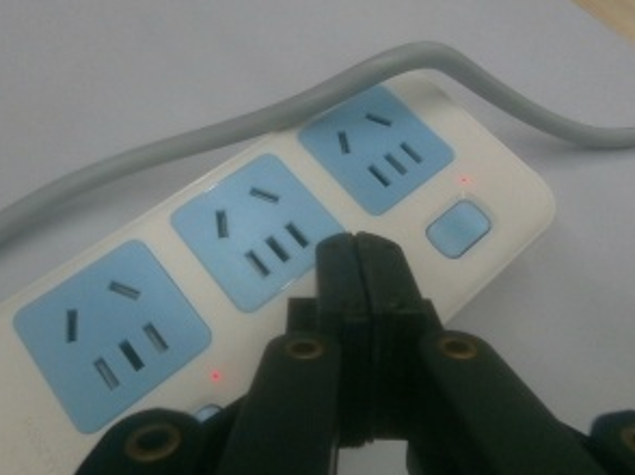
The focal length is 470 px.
If the robot grabbed at the view's centre and missed the power strip at pixel (137, 333), on which side of the power strip at pixel (137, 333) did that attempt land, left or right? -> Right.
To carry something from the blue switch button at pixel (461, 225) over to the power strip at pixel (137, 333), which direction in the camera image does the arm travel, left or right? -> Left.
